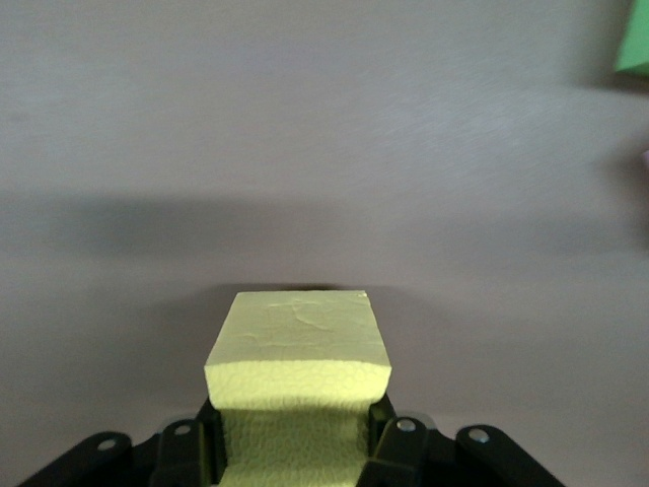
From the lens, the yellow cube at (300,392) is about 4.7 in away.
Looking through the camera, point (371,121) is about 7.6 in away.
Measured from the camera, point (72,450) is 4.1 in away.
The distance from the camera to point (164,157) comes out to 7.6 in.
The distance from the camera to point (38,400) is 8.6 in.
The camera depth at point (135,100) is 7.4 in.
Seen from the camera, point (534,47) lies at a depth of 7.4 in.
The direct distance between point (21,186) and the yellow cube at (300,392) works out to 7.1 in.
